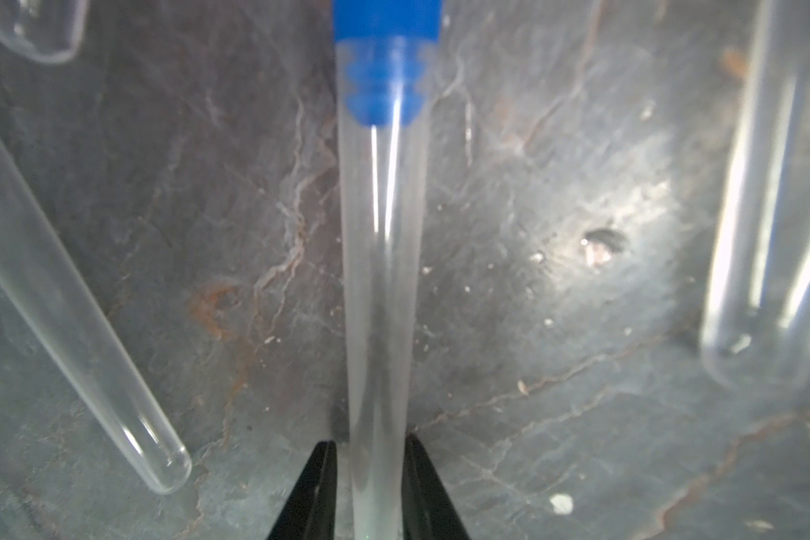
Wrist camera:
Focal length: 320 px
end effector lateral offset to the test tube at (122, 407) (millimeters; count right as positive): -85
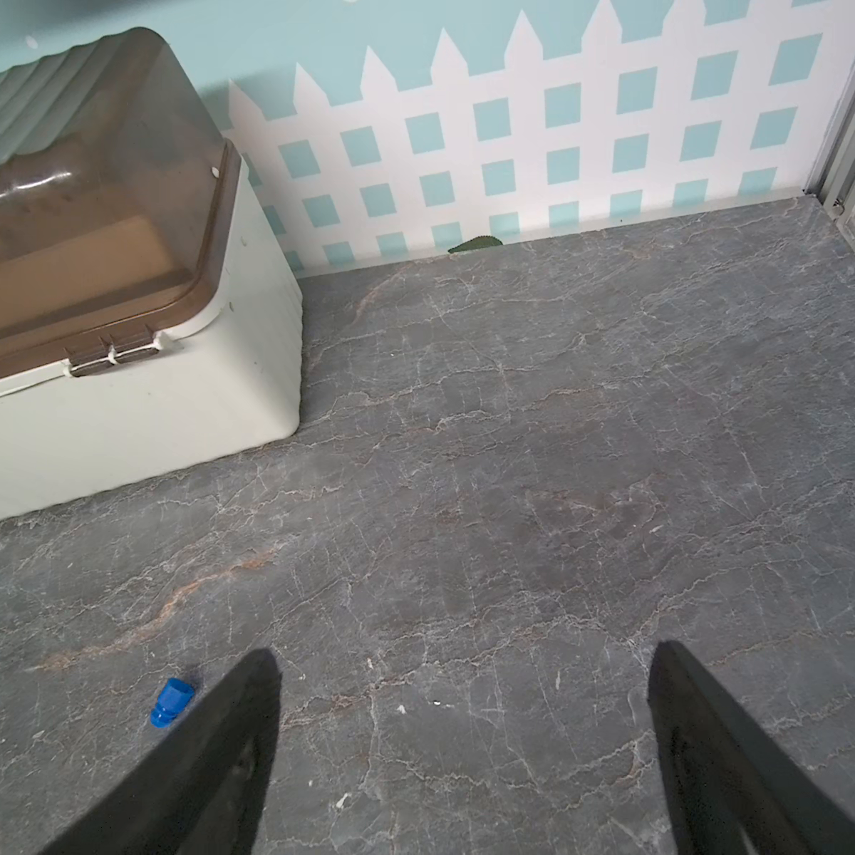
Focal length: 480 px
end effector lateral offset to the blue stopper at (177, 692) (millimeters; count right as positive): -168
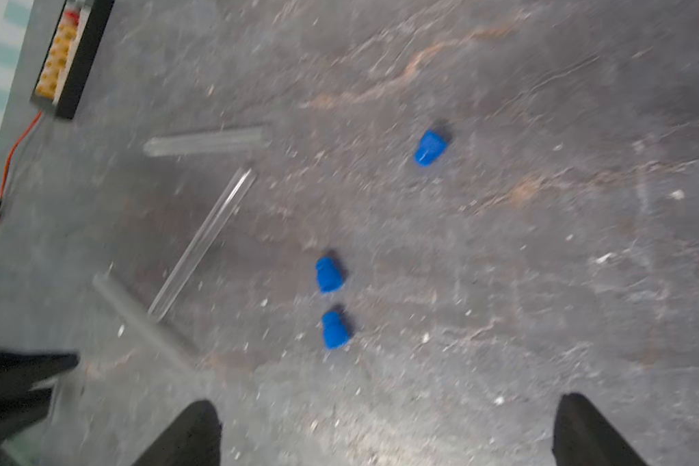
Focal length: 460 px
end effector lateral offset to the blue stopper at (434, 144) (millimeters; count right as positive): 32
